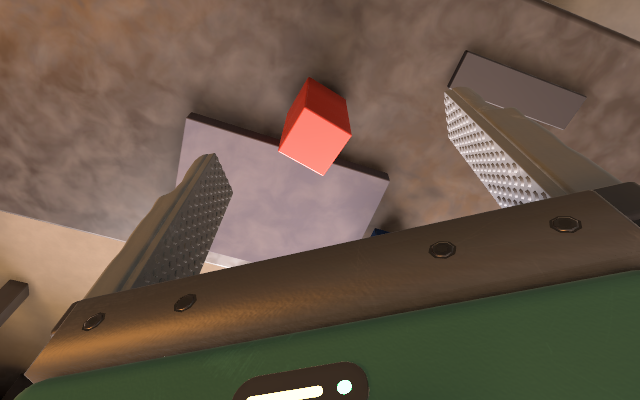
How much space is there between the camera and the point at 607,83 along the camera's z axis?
1.661 ft

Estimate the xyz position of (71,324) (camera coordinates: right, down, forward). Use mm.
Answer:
(-52, 26, 80)

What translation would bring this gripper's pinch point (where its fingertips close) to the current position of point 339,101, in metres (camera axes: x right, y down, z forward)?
(0.020, -0.101, 0.306)

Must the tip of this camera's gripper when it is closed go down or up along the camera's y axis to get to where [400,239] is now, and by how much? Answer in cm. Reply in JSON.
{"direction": "down", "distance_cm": 3.4}

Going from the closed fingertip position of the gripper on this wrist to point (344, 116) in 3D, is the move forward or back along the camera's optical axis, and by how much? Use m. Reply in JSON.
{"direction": "forward", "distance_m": 0.264}

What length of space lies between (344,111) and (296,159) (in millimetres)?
94

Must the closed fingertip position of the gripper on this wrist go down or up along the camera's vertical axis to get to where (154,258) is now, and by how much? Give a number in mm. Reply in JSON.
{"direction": "down", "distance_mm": 45}

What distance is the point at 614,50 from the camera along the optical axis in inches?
19.08

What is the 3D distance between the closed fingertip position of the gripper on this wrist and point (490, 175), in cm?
7.7

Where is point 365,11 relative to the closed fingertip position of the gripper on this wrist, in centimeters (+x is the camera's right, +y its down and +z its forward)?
(5.0, -20.4, 28.0)

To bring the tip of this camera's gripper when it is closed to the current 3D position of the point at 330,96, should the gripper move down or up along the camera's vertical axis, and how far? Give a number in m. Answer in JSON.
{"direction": "up", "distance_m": 0.106}

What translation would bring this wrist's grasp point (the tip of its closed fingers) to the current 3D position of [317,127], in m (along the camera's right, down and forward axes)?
(-0.008, -0.051, 0.221)

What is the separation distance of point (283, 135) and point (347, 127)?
75 millimetres

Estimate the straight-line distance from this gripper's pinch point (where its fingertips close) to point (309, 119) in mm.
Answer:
225

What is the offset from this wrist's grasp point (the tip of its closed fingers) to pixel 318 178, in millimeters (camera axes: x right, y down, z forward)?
(-7, -5, 372)

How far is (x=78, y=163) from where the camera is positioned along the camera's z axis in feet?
1.884

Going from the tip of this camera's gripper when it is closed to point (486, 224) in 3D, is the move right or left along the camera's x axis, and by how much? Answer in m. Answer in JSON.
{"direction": "right", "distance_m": 0.026}

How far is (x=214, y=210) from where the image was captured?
0.169m

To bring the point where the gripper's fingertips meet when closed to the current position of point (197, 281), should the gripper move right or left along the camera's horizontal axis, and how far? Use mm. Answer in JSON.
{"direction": "left", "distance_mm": 31}

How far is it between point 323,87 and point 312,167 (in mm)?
132
